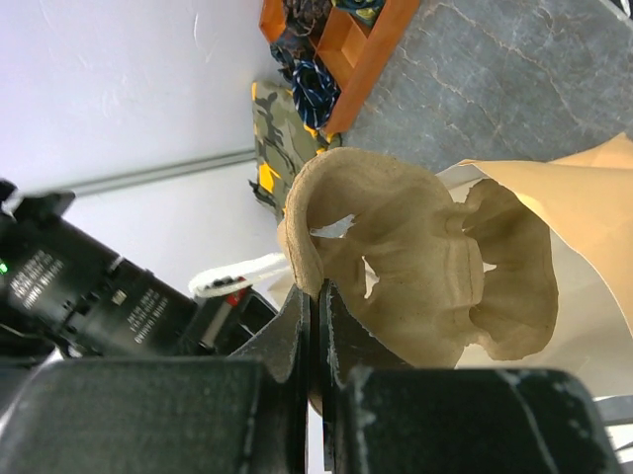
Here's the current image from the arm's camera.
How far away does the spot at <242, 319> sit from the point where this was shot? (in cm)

Approx. 25.9 cm.

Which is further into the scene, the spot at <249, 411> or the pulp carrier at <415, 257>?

The pulp carrier at <415, 257>.

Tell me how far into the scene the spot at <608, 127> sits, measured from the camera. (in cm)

Approx. 34.4 cm.

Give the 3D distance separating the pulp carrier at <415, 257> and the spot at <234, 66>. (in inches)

Approx. 28.0 in.

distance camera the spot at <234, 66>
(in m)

Approx. 0.764 m.

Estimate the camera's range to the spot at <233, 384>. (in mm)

Approx. 32 mm.

